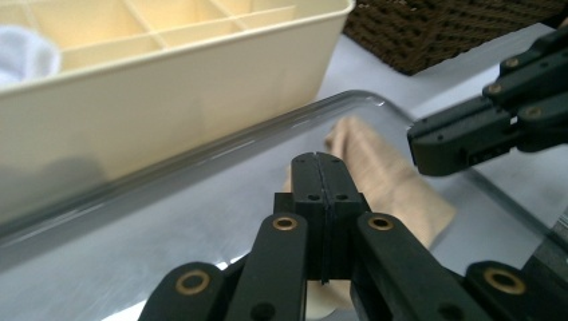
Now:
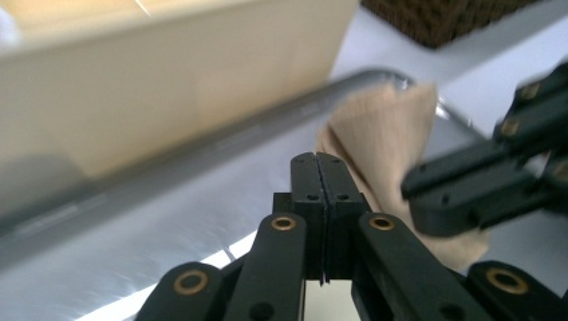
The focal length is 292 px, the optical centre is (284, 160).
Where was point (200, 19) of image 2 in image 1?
[208, 51]
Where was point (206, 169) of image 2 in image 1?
[209, 174]
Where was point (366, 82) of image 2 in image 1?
[349, 102]
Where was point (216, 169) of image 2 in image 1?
[217, 174]
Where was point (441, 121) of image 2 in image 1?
hidden
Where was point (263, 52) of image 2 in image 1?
[258, 77]
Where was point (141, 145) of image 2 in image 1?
[154, 152]
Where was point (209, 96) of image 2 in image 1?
[213, 113]
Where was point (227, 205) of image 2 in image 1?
[226, 204]
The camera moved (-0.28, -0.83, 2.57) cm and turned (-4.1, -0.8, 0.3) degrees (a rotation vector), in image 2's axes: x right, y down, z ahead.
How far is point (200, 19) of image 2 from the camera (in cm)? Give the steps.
In image 1: (208, 51)
Lens distortion: small
With the camera's turn undone = (208, 51) rotated by (4.1, 0.8, -0.3) degrees = (209, 27)
Parallax in x = 209 − 200 = 9 px, too small to triangulate
Depth ≈ 10.7 cm
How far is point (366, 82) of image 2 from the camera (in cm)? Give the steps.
In image 1: (349, 102)
Lens distortion: small
With the camera's turn undone = (349, 102) rotated by (4.1, 0.8, -0.3) degrees = (354, 79)
Parallax in x = 354 − 366 = -12 px
Pixels from centre = 354 − 284 = 70 px
Depth = (focal length × move right − pixels from centre × move ahead) / parallax = (292 × (-0.28) − 70 × 2.57) / (-12) = (-81.76 − 179.9) / (-12) = -261.66 / (-12) = 21.8 cm
